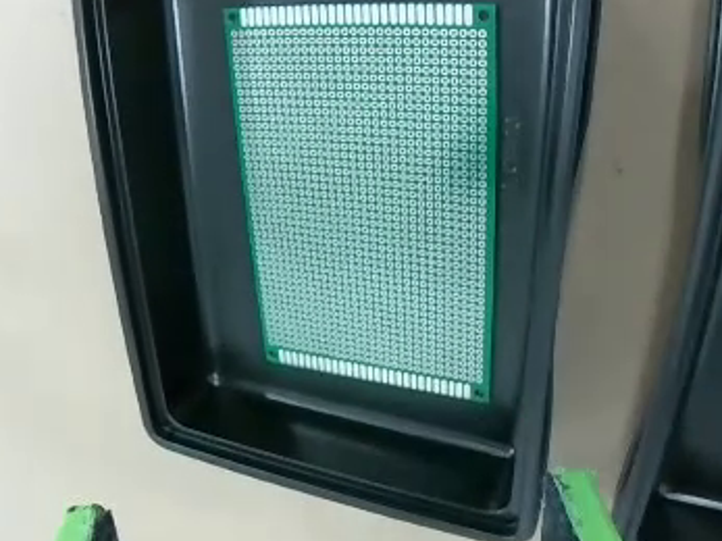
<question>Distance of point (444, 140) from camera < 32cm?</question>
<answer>Yes</answer>
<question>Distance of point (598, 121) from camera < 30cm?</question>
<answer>Yes</answer>
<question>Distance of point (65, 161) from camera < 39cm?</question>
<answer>Yes</answer>
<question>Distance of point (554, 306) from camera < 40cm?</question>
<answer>Yes</answer>
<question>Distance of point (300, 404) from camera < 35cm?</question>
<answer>Yes</answer>
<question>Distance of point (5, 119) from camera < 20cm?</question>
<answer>No</answer>
